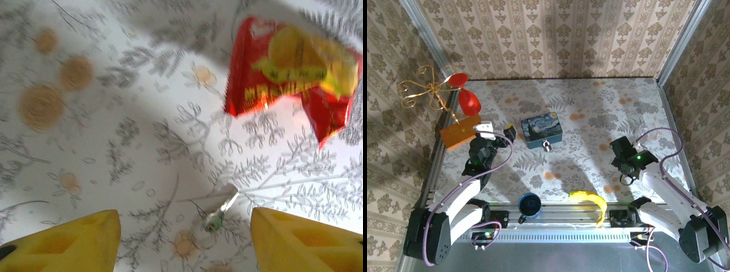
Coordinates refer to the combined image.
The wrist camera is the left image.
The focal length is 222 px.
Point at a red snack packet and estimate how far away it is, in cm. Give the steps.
Location: (289, 68)
Endpoints: (231, 60), (352, 97)
Size in pixels = √((352 - 231)² + (97 - 60)²) = 127 px
Actual size ≈ 7.7 cm
Depth = focal length · actual size / size in pixels = 222 · 7.7 / 127 = 13.5 cm
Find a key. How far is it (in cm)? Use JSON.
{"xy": [220, 213], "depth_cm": 17.1}
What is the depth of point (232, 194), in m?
0.171
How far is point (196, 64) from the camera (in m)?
0.175
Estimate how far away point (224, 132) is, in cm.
17.2
